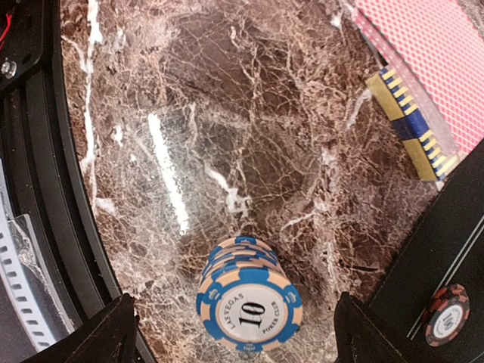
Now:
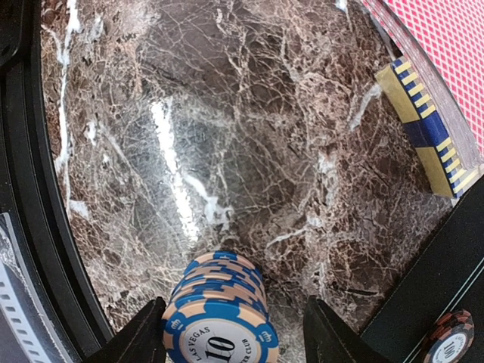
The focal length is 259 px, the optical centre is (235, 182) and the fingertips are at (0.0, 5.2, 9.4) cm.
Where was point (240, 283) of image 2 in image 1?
[263, 257]
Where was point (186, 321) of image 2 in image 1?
[222, 290]
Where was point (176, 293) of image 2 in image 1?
[208, 270]
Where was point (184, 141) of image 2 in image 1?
[206, 141]
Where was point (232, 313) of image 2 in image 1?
[263, 278]
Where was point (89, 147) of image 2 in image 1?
[116, 148]
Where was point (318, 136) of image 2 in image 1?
[321, 134]
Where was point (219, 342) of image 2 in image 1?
[251, 307]
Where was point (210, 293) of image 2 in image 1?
[242, 263]
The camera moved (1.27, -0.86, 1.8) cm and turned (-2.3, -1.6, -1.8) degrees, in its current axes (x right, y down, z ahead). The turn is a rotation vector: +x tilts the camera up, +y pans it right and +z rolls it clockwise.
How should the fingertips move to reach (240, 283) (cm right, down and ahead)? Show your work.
Same point in image 1: (263, 257)
Lens distortion: small
Without the rotation = (263, 257) rotated by (2.3, 1.6, 1.8) degrees = (268, 247)
Shift in y = 247 − 283 = -36 px
Pixels from centre = 247 − 182 = 65 px
Depth = (focal length × move down − pixels from centre × move ahead) / shift = (259 × (-0.86) − 65 × 1.8) / (-36) = (-222.74 − 117) / (-36) = -339.74 / (-36) = 9.4 cm
Right of the camera ≈ 0.2 cm
Down from the camera ≈ 3.9 cm
From the fingertips = (right, down, depth) − fingertips = (0.2, 3.9, 9.4) − (0.0, 5.2, 9.4) = (0.2, -1.3, 0.0) cm
Between the fingers? maybe
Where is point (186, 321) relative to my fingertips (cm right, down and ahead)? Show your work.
Same point in image 1: (222, 290)
Lens distortion: too large to triangulate
Depth ≈ 7.4 cm
Right of the camera ≈ -1.6 cm
Down from the camera ≈ 4.5 cm
From the fingertips = (right, down, depth) − fingertips = (-1.6, 4.5, 7.4) − (0.0, 5.2, 9.4) = (-1.6, -0.7, -2.0) cm
Between the fingers? maybe
